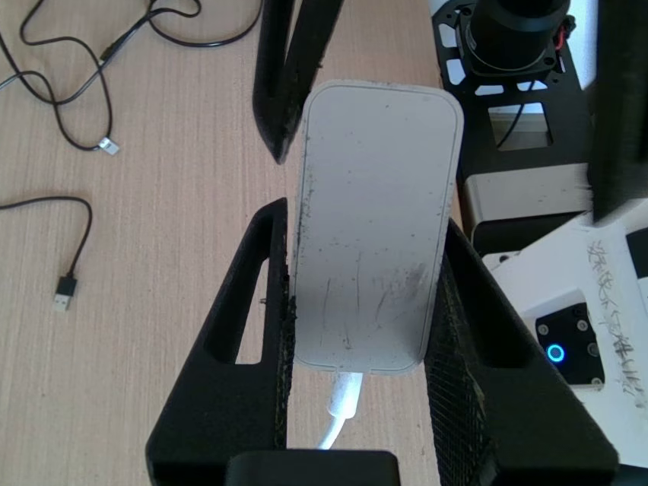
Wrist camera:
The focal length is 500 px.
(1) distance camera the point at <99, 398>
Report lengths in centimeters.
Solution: 40.3cm
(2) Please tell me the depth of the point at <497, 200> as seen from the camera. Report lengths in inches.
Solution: 20.4in
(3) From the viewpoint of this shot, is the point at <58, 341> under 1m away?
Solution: yes
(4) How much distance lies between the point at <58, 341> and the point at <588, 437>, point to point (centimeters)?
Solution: 43.4cm
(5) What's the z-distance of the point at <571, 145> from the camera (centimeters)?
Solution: 54.4cm
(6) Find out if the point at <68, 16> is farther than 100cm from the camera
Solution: no
